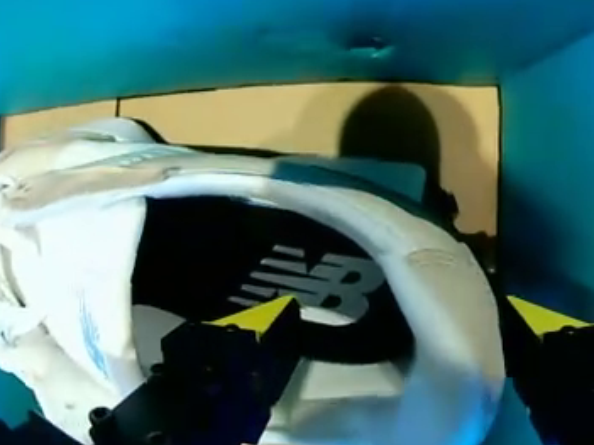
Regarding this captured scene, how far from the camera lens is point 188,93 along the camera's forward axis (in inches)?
6.89

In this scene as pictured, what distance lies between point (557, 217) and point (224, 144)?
6.10 inches

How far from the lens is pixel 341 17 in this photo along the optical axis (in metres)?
0.088

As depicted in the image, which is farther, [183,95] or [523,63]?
[183,95]

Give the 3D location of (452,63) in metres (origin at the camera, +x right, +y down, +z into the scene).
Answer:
(0.060, -0.064, 0.122)

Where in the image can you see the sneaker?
(56,227)

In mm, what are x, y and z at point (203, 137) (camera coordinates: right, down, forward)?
(-50, -41, 177)

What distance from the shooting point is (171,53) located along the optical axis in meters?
0.117

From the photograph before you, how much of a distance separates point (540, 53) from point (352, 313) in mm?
123

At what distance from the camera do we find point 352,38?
104 mm

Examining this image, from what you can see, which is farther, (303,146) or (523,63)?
(303,146)

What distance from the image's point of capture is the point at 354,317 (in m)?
0.134

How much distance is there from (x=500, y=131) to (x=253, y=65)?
0.124m

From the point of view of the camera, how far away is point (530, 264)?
0.130 metres

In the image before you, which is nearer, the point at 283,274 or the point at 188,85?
the point at 283,274

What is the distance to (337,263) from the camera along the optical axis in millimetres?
132

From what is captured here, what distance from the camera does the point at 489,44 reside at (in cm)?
9.7
